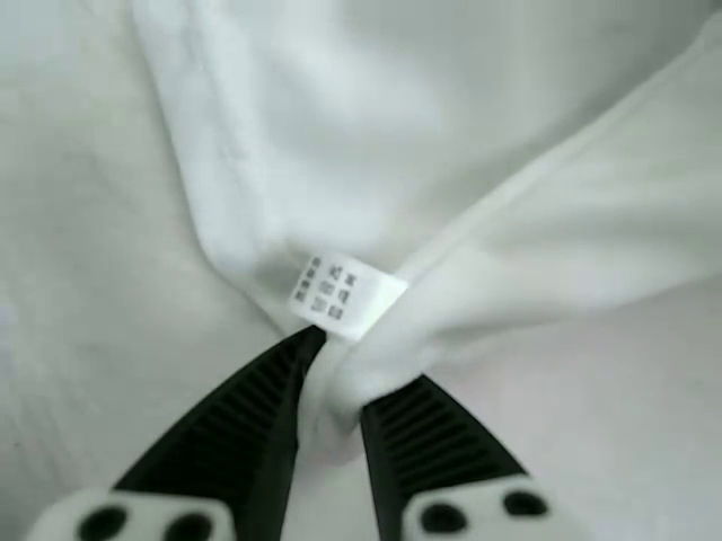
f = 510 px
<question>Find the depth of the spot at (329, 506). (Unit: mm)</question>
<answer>137 millimetres.</answer>
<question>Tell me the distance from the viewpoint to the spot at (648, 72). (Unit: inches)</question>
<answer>4.5 inches.</answer>
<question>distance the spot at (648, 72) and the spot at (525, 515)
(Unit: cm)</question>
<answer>9.8 centimetres.</answer>
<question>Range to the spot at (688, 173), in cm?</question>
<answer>11.3 centimetres.</answer>
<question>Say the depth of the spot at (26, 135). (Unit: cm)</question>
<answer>13.8 centimetres.</answer>
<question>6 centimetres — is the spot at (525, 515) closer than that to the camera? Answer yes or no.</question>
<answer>No.</answer>
